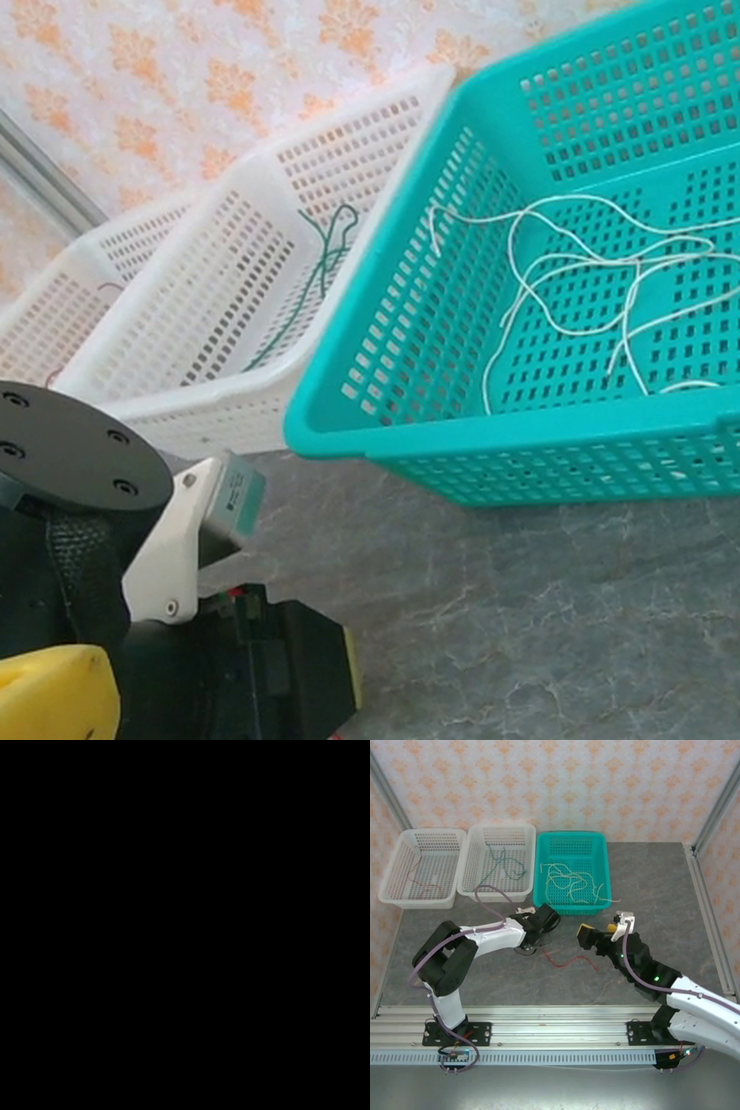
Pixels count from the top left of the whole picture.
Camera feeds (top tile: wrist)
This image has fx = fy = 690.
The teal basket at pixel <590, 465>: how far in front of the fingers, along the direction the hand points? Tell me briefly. Still 0.185 m.
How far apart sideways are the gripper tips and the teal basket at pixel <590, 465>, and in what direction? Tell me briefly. Just about 0.056 m right.
